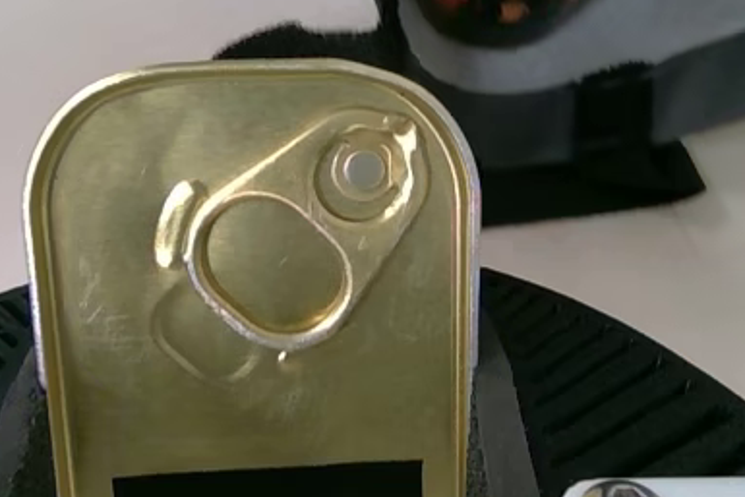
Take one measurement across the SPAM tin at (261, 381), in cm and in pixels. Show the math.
Actual span ≈ 5.1 cm
Endpoints: (45, 381), (471, 381)
Span in pixels = 471 - 45 = 426 px
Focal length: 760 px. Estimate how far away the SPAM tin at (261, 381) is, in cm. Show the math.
Depth = focal length · actual span / span in pixels = 760 · 5.1 / 426 = 9.1 cm
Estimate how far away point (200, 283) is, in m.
0.090
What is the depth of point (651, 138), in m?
0.264
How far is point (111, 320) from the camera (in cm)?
9.0
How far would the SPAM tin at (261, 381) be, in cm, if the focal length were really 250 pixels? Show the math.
Depth = focal length · actual span / span in pixels = 250 · 5.1 / 426 = 3.0 cm
